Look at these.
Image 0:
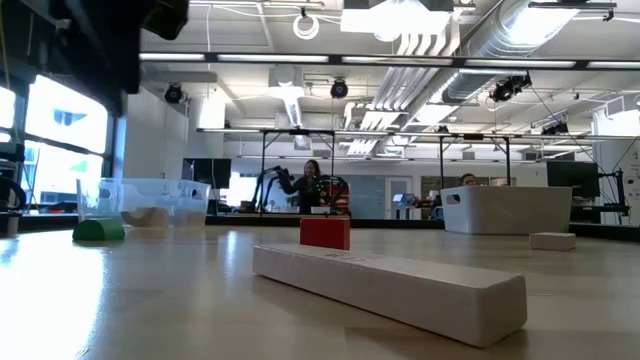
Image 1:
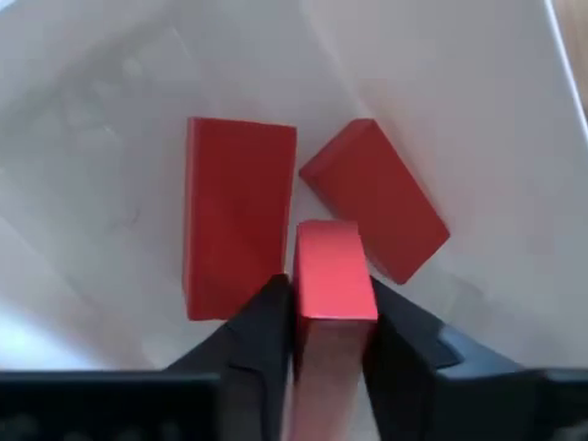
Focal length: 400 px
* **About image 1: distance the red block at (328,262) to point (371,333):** 0.02 m.
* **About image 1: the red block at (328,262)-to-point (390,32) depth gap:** 0.06 m.
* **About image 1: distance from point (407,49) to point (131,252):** 0.13 m.
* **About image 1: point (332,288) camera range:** 0.09 m.
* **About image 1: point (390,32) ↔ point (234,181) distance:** 0.09 m.
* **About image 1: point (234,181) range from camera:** 0.11 m.
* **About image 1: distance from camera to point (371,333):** 0.08 m.
